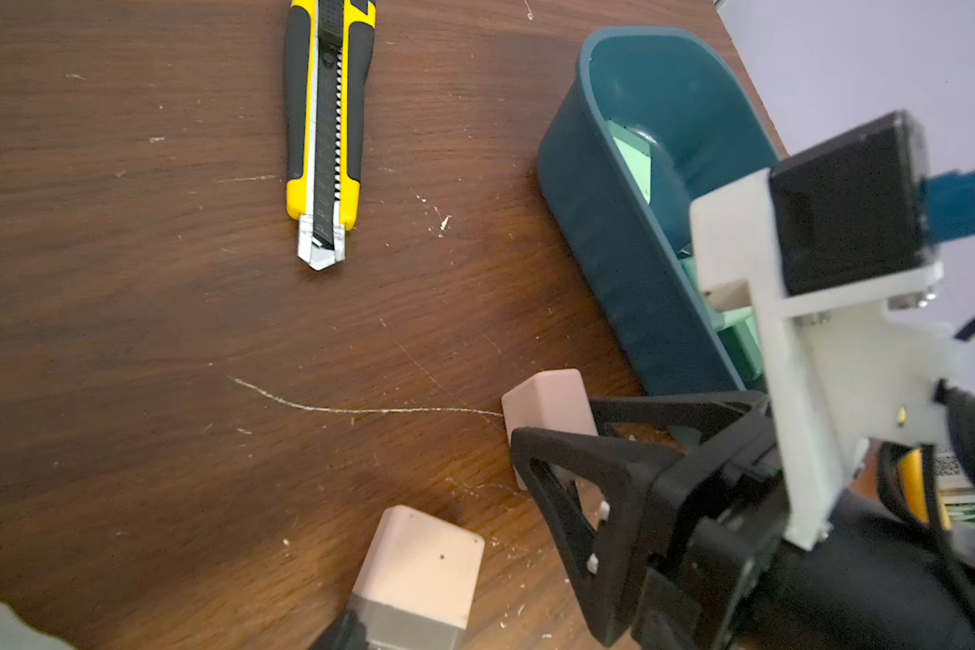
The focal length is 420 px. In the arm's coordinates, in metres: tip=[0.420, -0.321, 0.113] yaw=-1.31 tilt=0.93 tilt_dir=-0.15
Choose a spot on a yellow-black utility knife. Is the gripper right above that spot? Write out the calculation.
Yellow-black utility knife: at (330, 17)
Spot straight below the gripper: (416, 594)
Error right in the image ≈ -0.060 m
Error up in the image ≈ 0.238 m
Image right, in the arm's axes = (cos(yaw), sin(yaw)) = (cos(-1.31), sin(-1.31)) = (0.258, -0.966)
Image up, in the arm's axes = (-sin(yaw), cos(yaw)) = (0.966, 0.258)
Move = error right × image right + error up × image up = -0.060 × (0.258, -0.966) + 0.238 × (0.966, 0.258) = (0.214, 0.119) m
New position = tip + move = (0.420, -0.321) + (0.214, 0.119) = (0.634, -0.202) m
Length of the move = √(0.214² + 0.119²) = 0.245 m
Lined up (within 0.02 m)? 0.245 ≥ 0.02, so no
